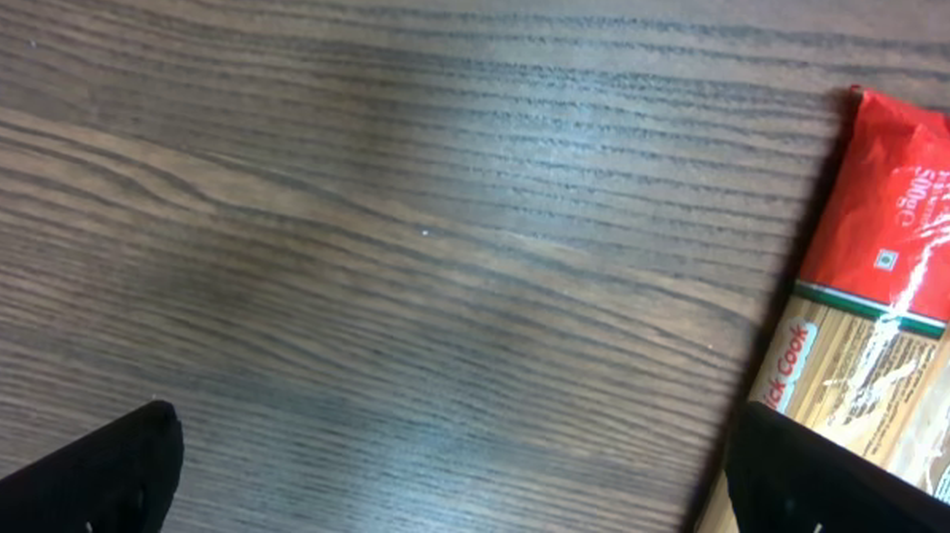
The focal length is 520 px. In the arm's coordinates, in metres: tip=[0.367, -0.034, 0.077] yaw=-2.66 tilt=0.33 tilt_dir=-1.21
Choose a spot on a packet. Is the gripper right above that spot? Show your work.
Packet: at (855, 374)
Where the gripper would land: (434, 313)
Error right in the picture ~ 0.136 m
Error up in the picture ~ -0.015 m
Picture right, in the arm's axes = (cos(yaw), sin(yaw)) = (cos(-2.66), sin(-2.66)) = (-0.886, -0.463)
Picture up, in the arm's axes = (-sin(yaw), cos(yaw)) = (0.463, -0.886)
Move = error right * picture right + error up * picture up = 0.136 * (-0.886, -0.463) + (-0.015) * (0.463, -0.886) = (-0.127, -0.050) m
Goal = tip + move = (0.367, -0.034) + (-0.127, -0.050) = (0.240, -0.084) m
Distance to move = sqrt((-0.127)**2 + (-0.050)**2) = 0.136 m
Lined up (within 0.02 m)? 0.136 >= 0.02, so no
